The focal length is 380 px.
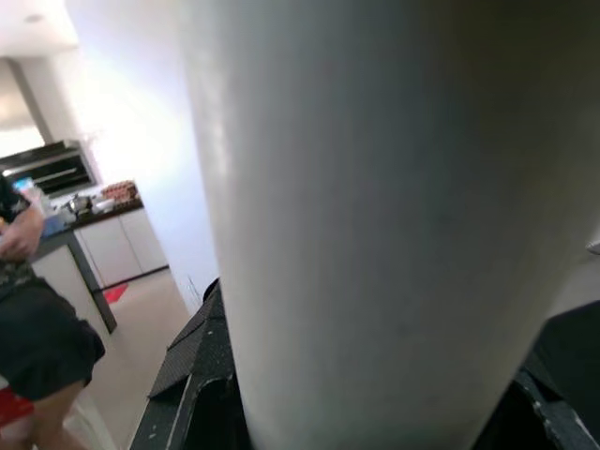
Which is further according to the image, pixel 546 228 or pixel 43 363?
pixel 43 363

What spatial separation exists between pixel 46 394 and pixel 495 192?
113.9 cm

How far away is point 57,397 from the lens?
0.92 m

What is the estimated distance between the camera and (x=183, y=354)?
2.63 inches

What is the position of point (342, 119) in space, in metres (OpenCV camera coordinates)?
(0.004, -0.011, 0.040)

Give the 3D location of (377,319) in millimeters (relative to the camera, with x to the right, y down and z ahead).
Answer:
(10, 13, 50)

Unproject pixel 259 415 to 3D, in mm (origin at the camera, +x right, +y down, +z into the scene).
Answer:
(-6, 30, 59)

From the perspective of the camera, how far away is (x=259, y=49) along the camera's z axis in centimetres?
4.0

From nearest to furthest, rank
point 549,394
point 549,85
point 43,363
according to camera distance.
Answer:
point 549,85 → point 549,394 → point 43,363

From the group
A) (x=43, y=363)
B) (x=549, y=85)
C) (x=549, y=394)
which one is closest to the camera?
(x=549, y=85)

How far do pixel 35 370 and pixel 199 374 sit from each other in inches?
42.22

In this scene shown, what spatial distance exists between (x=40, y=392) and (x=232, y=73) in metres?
1.13

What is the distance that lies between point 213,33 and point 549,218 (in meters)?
0.04

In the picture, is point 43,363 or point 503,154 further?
point 43,363

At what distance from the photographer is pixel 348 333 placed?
5.2 cm

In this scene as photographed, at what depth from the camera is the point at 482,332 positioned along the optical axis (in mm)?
53

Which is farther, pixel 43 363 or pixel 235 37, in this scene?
pixel 43 363

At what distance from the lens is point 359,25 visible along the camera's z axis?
0.04 meters

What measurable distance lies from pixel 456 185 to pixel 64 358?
1104 millimetres

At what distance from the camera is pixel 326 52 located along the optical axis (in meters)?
0.04

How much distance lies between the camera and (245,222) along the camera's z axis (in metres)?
0.05

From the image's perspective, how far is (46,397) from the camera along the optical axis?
35.57 inches
